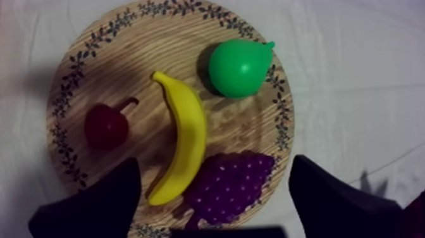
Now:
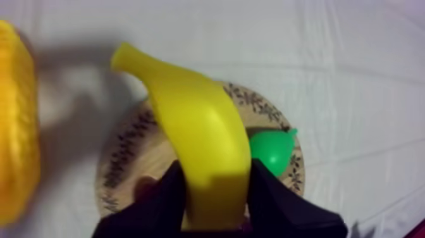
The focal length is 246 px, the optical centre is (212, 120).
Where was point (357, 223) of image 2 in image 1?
[365, 172]
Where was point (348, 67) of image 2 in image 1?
out of view
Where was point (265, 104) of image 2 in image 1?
[234, 19]
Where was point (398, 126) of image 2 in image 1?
[397, 66]
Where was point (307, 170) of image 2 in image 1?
[295, 99]
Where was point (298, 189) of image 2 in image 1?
[286, 119]
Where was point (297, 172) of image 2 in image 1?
[283, 98]
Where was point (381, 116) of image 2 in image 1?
[376, 50]
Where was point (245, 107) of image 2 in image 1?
[210, 20]
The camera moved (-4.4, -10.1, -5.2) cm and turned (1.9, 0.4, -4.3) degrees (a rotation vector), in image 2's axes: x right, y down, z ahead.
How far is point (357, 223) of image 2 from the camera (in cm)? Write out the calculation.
Same point in image 1: (365, 172)
Lens distortion: too large to triangulate
Estimated depth ≈ 46.2 cm
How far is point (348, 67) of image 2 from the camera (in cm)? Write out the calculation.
Same point in image 1: out of view, so can't triangulate
Estimated depth ≈ 44.9 cm
